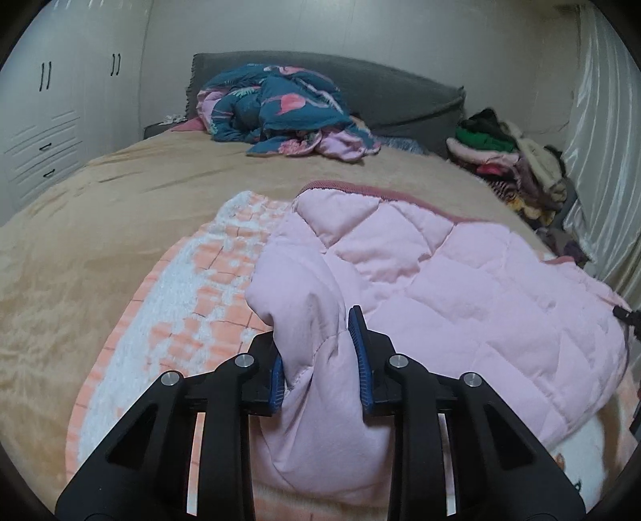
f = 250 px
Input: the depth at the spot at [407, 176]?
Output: Its depth is about 86.1 centimeters.
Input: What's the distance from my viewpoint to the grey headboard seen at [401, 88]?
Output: Estimated at 143.2 centimeters.
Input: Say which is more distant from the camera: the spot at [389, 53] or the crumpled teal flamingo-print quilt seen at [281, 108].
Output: My answer is the spot at [389, 53].
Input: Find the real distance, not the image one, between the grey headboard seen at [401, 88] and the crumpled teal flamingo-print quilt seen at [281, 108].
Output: 117.7 centimeters
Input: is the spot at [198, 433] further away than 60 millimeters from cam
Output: Yes.
